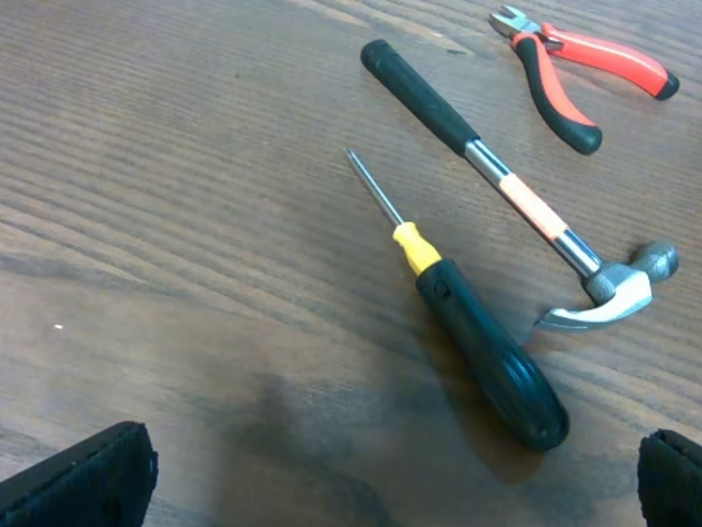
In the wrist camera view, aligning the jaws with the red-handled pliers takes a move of 7.5 cm right and 7.0 cm up.
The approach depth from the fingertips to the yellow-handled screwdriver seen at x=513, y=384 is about 6.6 cm.
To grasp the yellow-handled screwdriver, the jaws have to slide right.
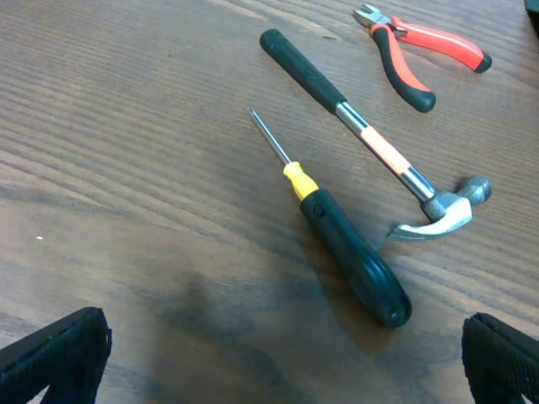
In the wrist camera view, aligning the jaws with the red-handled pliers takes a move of 7.5 cm right and 6.9 cm up.
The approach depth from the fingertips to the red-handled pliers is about 22.7 cm.
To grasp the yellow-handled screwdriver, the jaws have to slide right.
